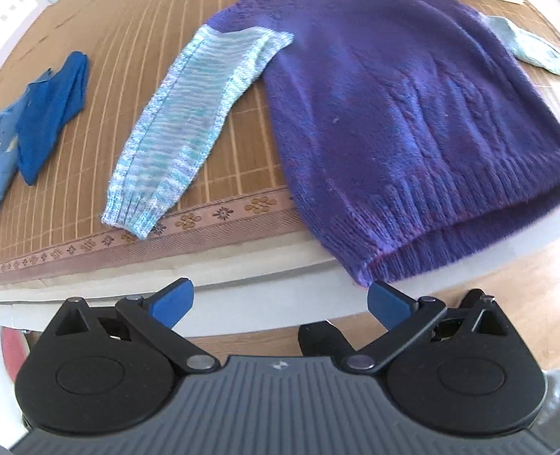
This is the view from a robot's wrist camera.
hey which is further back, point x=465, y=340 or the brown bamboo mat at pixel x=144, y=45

The brown bamboo mat at pixel x=144, y=45 sits farther back.

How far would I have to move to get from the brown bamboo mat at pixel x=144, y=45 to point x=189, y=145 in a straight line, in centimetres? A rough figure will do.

About 23 centimetres apart.

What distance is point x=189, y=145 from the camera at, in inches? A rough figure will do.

9 inches from the camera.

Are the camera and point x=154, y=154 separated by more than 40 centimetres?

nope

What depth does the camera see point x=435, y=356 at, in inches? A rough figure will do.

Its depth is about 2 inches.

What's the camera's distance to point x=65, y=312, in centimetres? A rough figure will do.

Looks like 7 centimetres.

